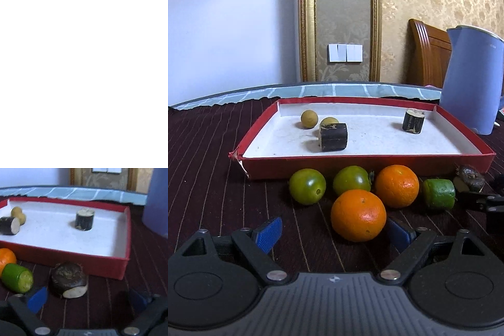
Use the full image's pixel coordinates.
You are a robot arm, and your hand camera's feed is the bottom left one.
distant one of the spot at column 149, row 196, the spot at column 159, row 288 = the spot at column 149, row 196
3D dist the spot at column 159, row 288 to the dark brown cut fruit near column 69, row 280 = 109 millimeters
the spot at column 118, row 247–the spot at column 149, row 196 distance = 158 millimeters
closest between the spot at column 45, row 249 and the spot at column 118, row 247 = the spot at column 45, row 249
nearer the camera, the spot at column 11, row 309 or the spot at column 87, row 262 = the spot at column 11, row 309
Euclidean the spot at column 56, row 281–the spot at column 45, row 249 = 44 millimeters
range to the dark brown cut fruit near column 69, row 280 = 156 millimeters
